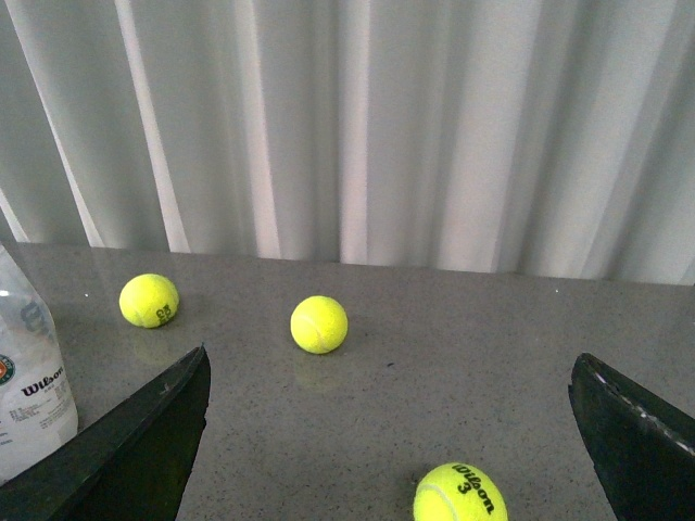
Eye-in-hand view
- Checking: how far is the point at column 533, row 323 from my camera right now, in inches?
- 23.0 in
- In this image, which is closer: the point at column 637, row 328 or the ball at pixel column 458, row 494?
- the ball at pixel column 458, row 494
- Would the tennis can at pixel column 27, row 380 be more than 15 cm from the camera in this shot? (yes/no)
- yes
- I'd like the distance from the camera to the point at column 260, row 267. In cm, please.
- 70.8 cm
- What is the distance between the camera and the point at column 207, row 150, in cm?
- 66.2 cm
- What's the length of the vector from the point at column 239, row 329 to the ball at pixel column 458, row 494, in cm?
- 35.2 cm
